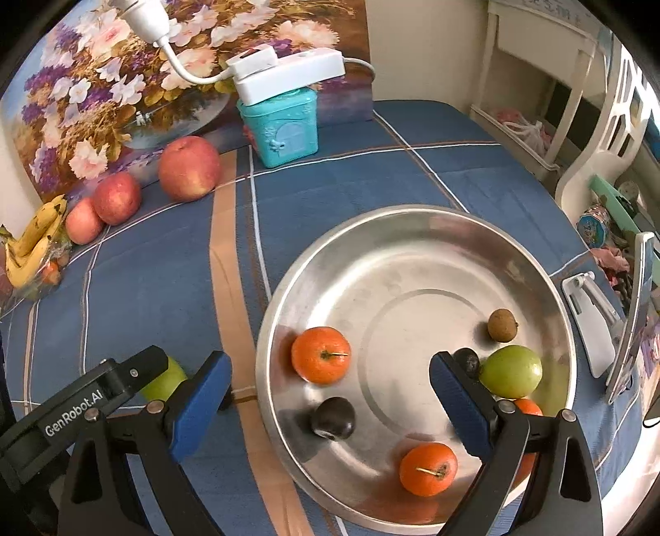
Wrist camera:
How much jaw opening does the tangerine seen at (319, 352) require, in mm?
~36 millimeters
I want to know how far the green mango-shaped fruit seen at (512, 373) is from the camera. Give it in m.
~0.126 meters
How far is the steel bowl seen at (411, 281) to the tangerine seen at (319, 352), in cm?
~9.7 centimeters
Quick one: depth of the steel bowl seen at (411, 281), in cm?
~19.5 centimeters
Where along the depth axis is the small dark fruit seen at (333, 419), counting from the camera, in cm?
~13.3 centimeters
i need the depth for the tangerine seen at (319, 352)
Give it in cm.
~14.4 centimeters
